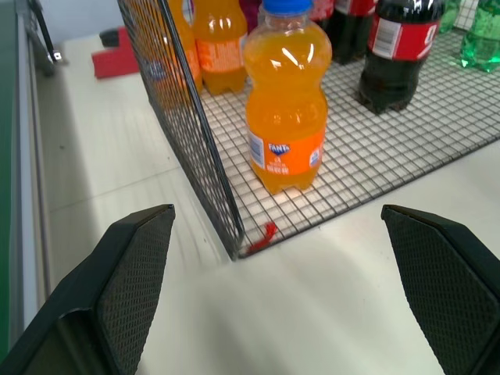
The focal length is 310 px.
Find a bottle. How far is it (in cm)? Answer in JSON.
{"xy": [287, 54], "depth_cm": 19.0}
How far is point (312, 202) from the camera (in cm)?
26.7
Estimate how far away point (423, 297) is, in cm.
8.1
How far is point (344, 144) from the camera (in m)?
0.315
